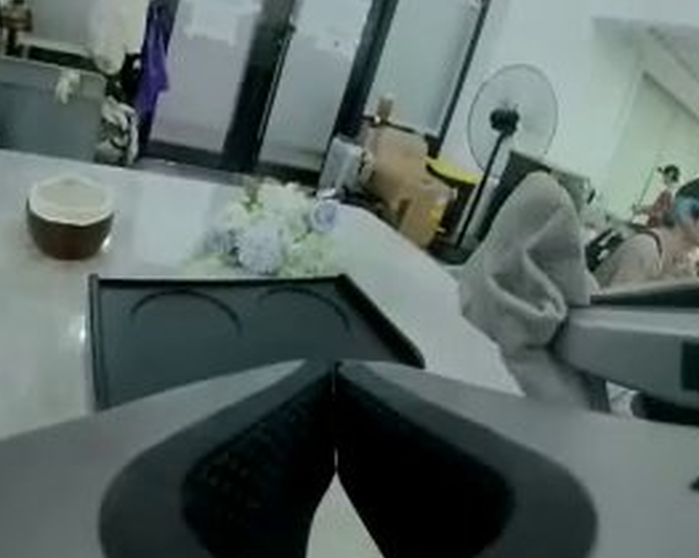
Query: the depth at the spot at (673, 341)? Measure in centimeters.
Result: Maybe 13.2 centimeters.
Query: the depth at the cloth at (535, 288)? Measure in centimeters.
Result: Maybe 17.2 centimeters.
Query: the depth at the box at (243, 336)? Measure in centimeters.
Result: Maybe 31.1 centimeters.
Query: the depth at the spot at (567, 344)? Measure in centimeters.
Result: Maybe 16.8 centimeters.
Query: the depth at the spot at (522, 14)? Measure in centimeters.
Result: Maybe 265.9 centimeters.
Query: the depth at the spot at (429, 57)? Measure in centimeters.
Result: Maybe 293.7 centimeters.
